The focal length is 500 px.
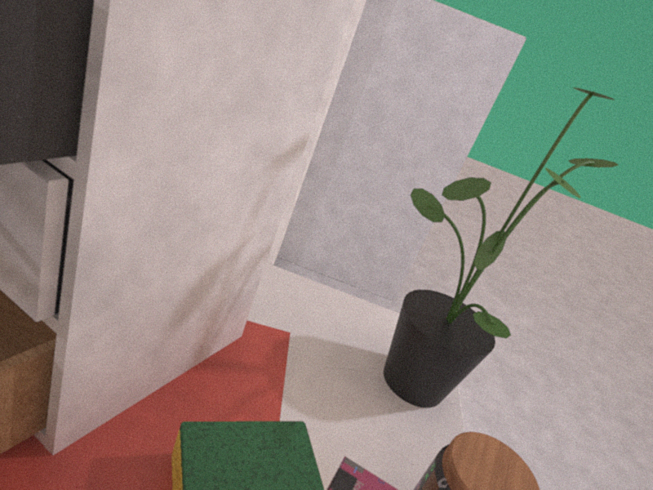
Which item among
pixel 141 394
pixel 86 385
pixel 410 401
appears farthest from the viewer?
pixel 410 401

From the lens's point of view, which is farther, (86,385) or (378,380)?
(378,380)

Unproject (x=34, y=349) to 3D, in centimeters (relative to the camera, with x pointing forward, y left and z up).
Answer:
(34.5, 20.1, -7.2)

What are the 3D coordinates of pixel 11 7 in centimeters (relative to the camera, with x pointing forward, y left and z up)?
(21.8, 13.7, 10.3)

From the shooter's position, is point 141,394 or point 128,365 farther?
point 141,394

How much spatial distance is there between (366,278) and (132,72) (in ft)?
5.989

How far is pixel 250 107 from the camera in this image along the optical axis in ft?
1.196

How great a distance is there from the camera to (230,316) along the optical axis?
0.520 meters

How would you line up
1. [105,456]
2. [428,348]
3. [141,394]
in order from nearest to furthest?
[105,456]
[141,394]
[428,348]

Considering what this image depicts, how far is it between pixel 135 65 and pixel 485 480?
0.362m

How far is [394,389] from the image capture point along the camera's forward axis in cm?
57.6

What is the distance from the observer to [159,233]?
0.353m

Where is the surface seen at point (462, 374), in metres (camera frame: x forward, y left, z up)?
(0.540, -0.146, -0.139)

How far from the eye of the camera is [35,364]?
34.5 centimetres

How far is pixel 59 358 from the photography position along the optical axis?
1.124 ft

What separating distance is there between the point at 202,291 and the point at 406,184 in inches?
58.91

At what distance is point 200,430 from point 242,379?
4.66 inches

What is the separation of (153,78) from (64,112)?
49 millimetres

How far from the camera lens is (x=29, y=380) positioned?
0.348m

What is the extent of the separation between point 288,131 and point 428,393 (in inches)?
12.75

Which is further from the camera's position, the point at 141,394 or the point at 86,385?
the point at 141,394

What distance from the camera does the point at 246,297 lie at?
1.731 feet

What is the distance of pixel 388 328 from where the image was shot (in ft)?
2.246
